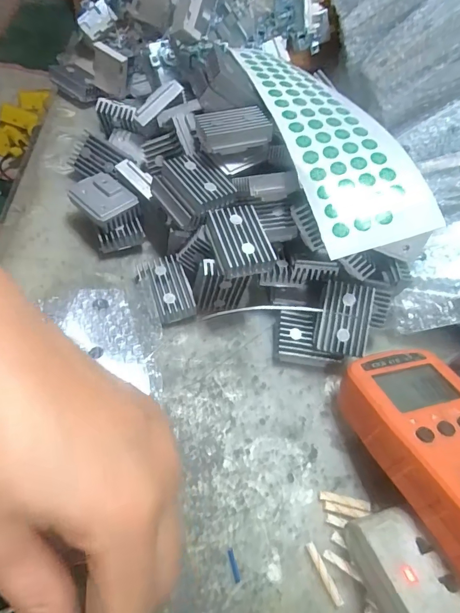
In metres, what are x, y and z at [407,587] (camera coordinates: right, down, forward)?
(0.079, 0.125, 0.179)

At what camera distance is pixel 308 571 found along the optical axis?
0.208 meters

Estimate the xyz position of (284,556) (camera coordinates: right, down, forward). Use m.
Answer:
(0.029, 0.130, 0.210)

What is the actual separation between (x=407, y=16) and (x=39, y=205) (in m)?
0.326

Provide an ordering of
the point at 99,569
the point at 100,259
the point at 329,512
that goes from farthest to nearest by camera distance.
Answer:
the point at 100,259 > the point at 329,512 > the point at 99,569

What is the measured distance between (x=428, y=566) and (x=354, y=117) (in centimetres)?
26.1

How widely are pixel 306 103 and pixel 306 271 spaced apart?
4.57 inches

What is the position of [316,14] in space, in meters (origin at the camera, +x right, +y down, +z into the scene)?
(0.079, -0.266, 0.367)

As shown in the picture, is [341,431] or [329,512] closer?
[329,512]

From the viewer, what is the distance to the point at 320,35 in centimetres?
40.3

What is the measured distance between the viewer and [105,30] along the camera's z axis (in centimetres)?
40.7

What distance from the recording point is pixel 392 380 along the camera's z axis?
25.5cm

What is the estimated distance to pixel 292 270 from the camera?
10.54 inches

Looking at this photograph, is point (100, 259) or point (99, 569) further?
point (100, 259)

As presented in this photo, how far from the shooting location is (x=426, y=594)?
0.178 m

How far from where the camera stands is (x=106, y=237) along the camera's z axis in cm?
28.2

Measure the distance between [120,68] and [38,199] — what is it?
138 mm

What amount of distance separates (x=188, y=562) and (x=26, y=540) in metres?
0.107

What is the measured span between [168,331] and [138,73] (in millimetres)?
263

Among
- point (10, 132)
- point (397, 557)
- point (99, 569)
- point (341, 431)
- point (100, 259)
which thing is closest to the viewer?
point (99, 569)

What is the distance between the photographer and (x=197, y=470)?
0.737 feet

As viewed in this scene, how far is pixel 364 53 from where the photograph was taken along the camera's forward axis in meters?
0.349

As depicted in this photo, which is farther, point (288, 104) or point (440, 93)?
point (440, 93)
